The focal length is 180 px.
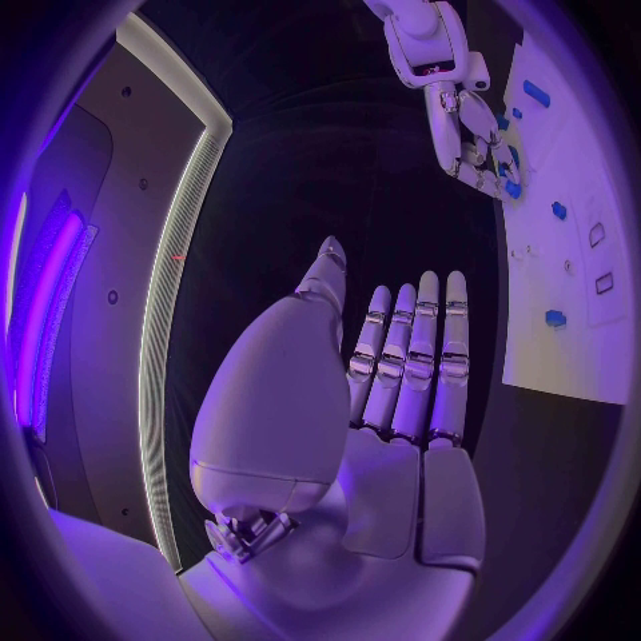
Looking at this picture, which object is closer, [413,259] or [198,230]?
[413,259]

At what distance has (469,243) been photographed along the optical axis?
1.647 feet

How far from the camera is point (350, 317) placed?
24.15 inches

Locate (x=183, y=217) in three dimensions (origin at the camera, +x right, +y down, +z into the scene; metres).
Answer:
(-0.986, -0.595, 0.986)

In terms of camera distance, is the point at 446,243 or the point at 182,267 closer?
the point at 446,243

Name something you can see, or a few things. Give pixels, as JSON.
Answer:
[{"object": "board", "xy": [576, 322]}]

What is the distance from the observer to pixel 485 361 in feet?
1.425

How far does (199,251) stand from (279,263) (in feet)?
2.249

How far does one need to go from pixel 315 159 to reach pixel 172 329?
4.026 feet

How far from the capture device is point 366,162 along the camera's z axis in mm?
688

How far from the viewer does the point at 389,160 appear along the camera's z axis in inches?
25.70

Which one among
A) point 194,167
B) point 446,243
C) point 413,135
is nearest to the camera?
point 446,243

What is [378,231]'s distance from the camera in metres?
0.626

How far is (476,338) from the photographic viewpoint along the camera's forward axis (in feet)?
1.497

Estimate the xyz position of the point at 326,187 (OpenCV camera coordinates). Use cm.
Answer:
(1.3, -48.0, 73.4)

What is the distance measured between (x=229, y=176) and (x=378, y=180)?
1.028 metres

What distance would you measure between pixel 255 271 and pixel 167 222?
822mm

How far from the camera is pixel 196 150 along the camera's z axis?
952 mm
